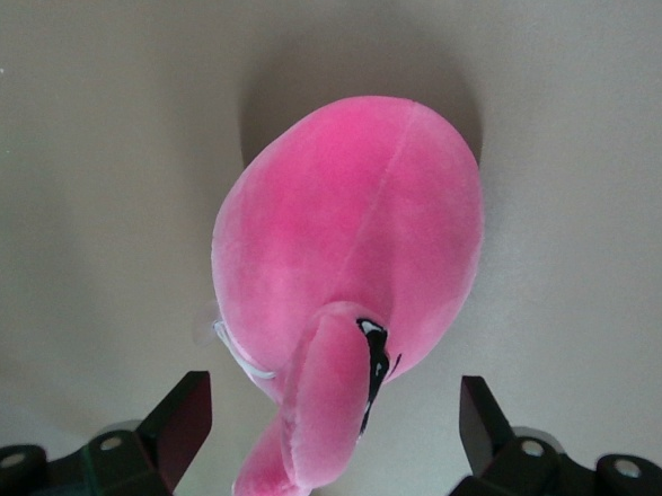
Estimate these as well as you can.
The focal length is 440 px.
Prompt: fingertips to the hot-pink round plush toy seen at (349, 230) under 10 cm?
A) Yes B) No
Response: A

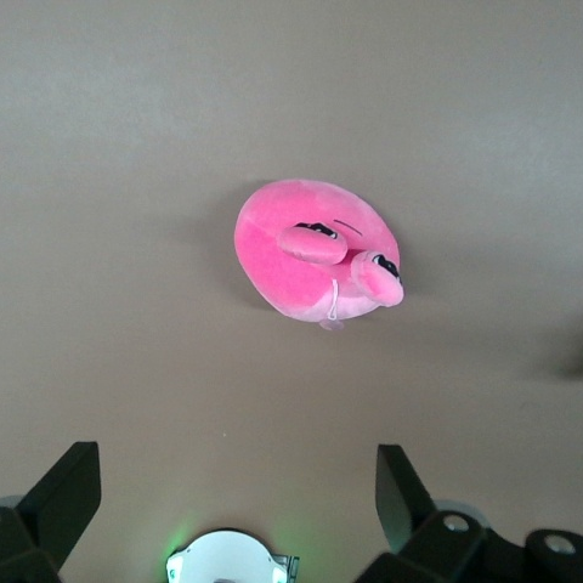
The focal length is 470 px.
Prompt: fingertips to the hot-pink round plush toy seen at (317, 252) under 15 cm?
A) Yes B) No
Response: B

